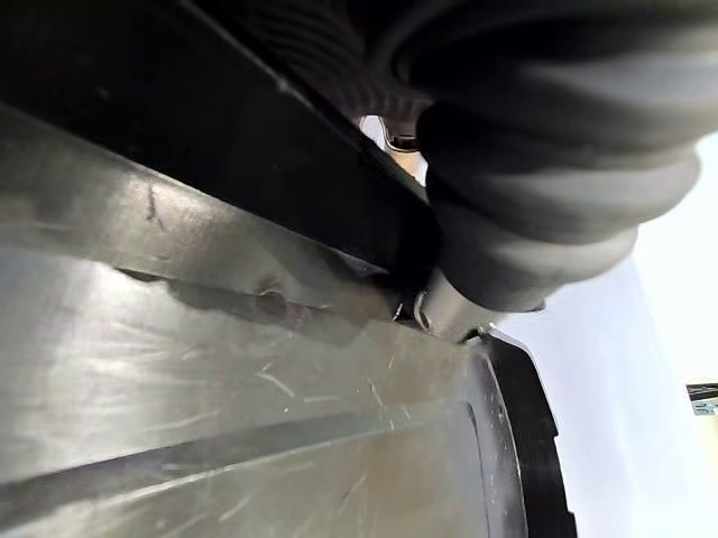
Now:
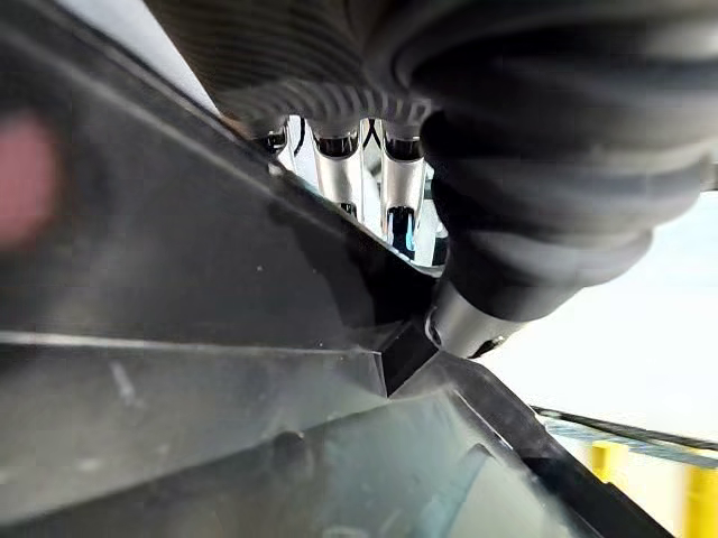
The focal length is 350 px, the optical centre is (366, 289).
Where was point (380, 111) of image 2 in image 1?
on the gripper
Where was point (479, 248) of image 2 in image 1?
on the gripper
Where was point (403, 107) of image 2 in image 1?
on the gripper
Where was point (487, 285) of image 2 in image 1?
on the gripper
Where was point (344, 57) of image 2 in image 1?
on the gripper
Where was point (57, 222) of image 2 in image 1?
out of view
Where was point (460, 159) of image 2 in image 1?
on the gripper
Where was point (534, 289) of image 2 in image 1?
on the gripper
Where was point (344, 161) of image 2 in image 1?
out of view
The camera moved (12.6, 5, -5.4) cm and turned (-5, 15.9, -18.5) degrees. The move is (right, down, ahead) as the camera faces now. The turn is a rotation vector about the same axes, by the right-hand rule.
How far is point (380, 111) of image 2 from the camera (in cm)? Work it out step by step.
Same point in image 1: it moves with the camera, so can't triangulate
Depth by eye: about 8.2 cm
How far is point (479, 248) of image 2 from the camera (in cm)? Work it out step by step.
Same point in image 1: it moves with the camera, so can't triangulate
Depth by eye: about 6.8 cm
